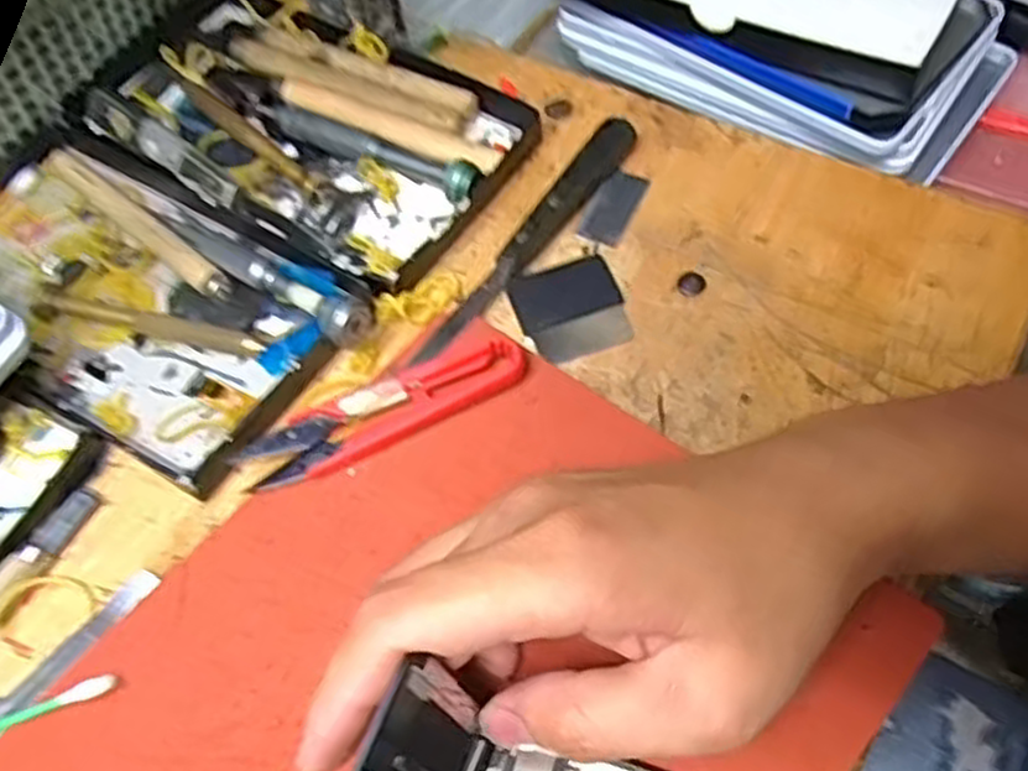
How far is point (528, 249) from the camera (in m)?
0.34
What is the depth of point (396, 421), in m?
0.31
